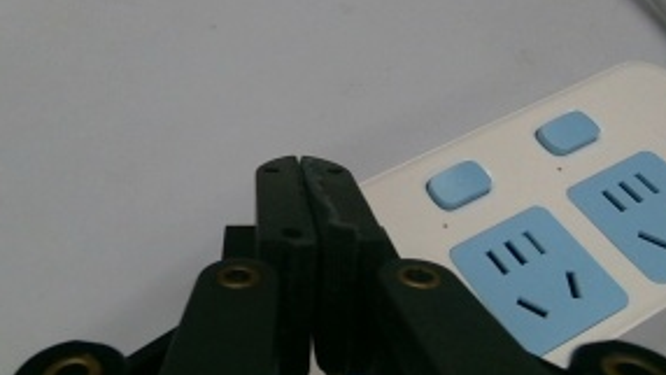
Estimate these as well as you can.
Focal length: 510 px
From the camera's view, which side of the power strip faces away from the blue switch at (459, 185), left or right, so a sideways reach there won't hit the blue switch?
Right.
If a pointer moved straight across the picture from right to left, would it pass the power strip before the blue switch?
Yes.
